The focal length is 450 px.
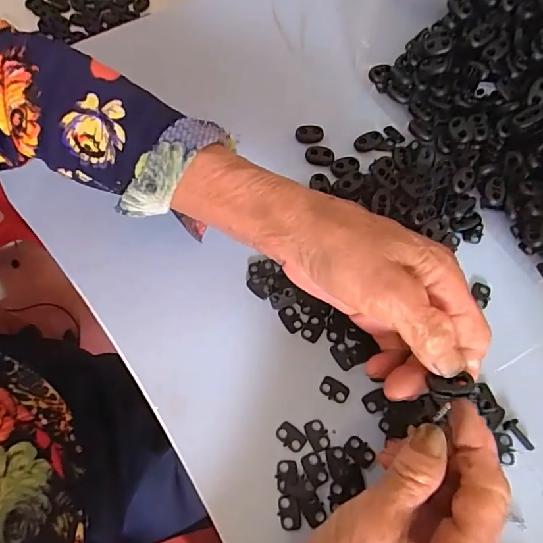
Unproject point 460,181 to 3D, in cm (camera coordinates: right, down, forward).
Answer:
(13.5, -6.5, 33.5)

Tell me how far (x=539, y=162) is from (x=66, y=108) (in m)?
0.32

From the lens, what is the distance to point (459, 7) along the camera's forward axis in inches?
14.19

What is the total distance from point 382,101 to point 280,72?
0.10 m

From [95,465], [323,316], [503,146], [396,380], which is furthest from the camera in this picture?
[95,465]

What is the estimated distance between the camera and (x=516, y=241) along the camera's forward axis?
329 mm

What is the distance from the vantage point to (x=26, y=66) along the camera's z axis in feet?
0.80

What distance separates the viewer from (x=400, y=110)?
372 mm

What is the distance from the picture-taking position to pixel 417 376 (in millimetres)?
240

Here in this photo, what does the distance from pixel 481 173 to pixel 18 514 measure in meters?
0.40

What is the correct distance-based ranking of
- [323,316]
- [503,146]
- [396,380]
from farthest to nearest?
[503,146] > [323,316] > [396,380]

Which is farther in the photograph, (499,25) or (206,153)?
(499,25)

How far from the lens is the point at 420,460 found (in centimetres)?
21.5

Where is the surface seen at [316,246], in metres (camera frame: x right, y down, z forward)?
(0.022, -0.012, 0.221)

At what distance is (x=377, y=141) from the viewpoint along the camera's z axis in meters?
0.36

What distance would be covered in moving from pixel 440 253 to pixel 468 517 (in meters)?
0.12

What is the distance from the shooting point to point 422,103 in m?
0.37

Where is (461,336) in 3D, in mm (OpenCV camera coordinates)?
(96, 33, 236)

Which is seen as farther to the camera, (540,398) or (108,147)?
(540,398)

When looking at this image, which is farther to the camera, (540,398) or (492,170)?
(492,170)

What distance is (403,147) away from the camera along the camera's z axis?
0.36m

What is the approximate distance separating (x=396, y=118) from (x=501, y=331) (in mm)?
182

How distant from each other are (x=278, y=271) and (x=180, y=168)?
10.9 centimetres
